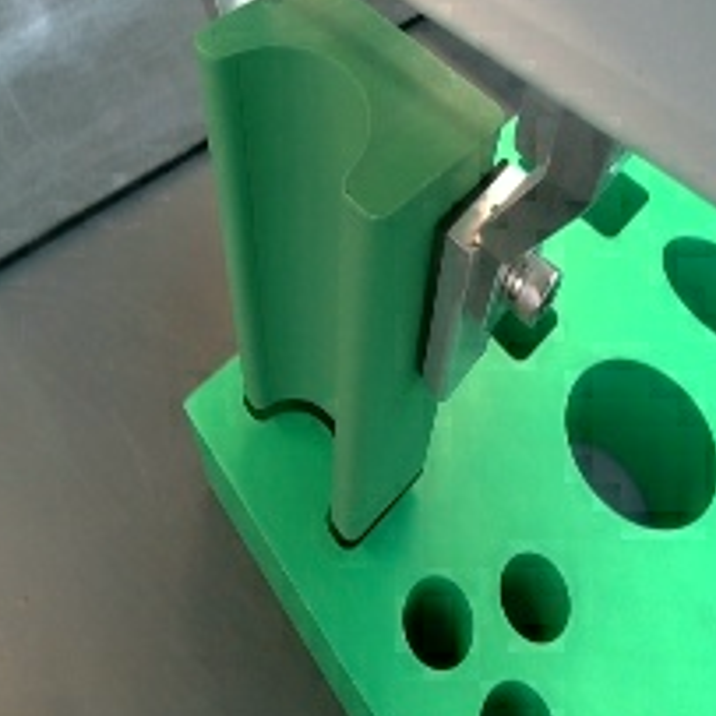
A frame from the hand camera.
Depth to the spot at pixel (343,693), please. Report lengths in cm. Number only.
18.6
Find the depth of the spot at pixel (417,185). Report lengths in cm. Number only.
10.3
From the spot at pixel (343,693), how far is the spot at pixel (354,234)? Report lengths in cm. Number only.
13.3
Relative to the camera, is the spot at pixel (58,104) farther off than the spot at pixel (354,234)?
yes
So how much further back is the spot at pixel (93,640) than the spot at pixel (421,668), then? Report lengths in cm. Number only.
4.6
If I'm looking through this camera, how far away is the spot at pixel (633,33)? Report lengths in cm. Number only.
6.5
